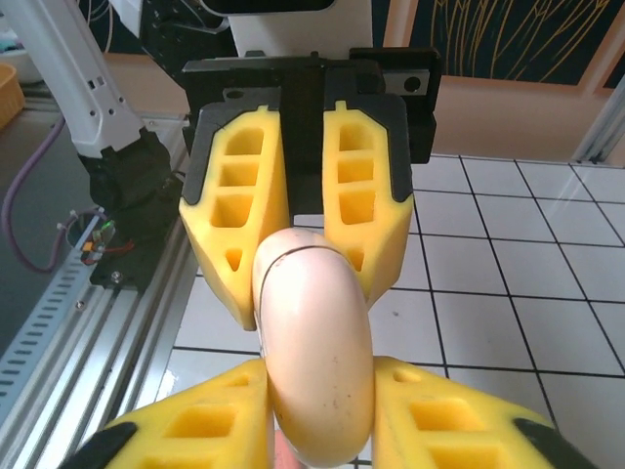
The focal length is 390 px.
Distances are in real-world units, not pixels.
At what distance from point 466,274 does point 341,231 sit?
45.3 centimetres

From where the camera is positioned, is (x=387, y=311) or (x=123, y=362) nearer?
(x=123, y=362)

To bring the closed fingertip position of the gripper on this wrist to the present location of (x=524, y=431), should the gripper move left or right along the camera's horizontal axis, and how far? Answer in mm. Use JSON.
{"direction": "right", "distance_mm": 30}

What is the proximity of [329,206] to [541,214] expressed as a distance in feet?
1.981

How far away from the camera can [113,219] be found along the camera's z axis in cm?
47.6

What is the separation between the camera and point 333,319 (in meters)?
0.075

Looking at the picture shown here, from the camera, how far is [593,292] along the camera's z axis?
496 millimetres

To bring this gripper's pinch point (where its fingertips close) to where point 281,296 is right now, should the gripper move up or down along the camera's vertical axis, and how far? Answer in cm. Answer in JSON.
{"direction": "up", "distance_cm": 2.3}

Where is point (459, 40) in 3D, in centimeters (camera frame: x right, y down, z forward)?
(24.3, -32.6, 63.0)

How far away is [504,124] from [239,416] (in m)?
0.803

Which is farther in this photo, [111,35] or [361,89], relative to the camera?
[111,35]

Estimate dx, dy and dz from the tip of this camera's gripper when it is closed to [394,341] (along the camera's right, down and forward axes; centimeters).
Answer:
(9.1, 8.2, 34.4)

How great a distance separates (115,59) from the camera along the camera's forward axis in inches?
26.89

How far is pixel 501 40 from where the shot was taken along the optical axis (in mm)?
627

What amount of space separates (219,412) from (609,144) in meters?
0.898

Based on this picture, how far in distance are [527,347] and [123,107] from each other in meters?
0.516

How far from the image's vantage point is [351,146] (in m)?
0.122

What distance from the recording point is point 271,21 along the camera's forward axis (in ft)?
0.440

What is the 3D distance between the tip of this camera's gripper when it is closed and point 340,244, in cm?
3.4

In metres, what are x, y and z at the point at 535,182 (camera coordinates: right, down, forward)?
(0.381, -0.096, 0.653)

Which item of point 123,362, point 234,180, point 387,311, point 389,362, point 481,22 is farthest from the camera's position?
point 481,22

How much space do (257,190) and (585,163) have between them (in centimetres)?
79.3

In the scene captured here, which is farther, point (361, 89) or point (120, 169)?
point (120, 169)

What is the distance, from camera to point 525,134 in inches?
29.12

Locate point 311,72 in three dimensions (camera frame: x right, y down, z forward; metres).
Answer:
(0.000, -0.057, 0.133)

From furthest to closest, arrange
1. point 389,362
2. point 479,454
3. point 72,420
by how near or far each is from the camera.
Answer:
1. point 72,420
2. point 389,362
3. point 479,454

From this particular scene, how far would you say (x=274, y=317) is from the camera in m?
0.078
